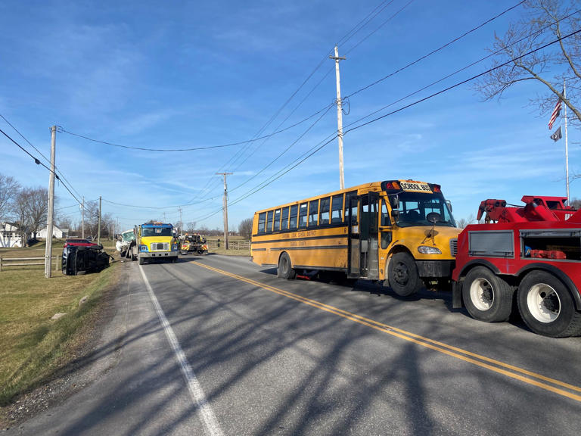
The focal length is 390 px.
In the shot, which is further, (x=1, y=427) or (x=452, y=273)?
(x=452, y=273)

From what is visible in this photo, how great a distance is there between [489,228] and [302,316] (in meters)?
4.16

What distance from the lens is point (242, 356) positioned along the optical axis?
5816 millimetres

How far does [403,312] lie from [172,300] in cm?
642

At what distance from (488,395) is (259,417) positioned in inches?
96.7

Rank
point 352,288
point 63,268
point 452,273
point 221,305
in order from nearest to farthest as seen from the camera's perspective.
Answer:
point 452,273, point 221,305, point 352,288, point 63,268

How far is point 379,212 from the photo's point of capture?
1061 centimetres

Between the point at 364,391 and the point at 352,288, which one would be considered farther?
the point at 352,288

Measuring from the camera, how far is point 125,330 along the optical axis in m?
7.94

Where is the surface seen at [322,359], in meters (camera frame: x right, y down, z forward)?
(0.46, 2.01, 5.55)

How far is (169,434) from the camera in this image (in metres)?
3.58

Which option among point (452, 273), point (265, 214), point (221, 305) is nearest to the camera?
point (452, 273)

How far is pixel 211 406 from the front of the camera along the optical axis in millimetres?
4160

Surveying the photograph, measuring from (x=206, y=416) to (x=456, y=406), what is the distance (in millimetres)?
2527

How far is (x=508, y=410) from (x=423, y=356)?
5.76ft

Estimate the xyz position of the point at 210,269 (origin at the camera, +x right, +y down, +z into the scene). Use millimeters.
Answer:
(-4337, 2816, 21266)

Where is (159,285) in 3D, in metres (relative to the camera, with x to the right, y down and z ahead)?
(-5.01, 2.58, 14.93)

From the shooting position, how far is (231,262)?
28.2m

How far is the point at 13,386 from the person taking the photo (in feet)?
18.6

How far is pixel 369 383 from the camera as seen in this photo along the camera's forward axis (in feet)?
15.2

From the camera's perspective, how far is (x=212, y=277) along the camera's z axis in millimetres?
17156

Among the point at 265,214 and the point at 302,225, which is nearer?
the point at 302,225

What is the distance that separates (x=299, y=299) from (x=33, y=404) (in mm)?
6862
